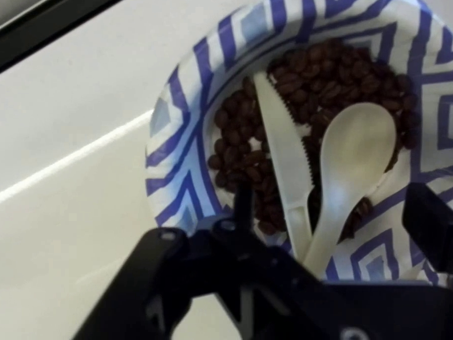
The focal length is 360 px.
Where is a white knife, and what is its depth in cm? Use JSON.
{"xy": [288, 154], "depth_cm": 17.2}
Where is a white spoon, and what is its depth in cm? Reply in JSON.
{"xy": [359, 140], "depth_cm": 17.5}
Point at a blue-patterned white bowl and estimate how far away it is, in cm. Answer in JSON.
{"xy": [308, 13], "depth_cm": 13.0}
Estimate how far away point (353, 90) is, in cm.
16.8
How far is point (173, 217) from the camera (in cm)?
15.4
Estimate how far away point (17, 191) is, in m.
0.186
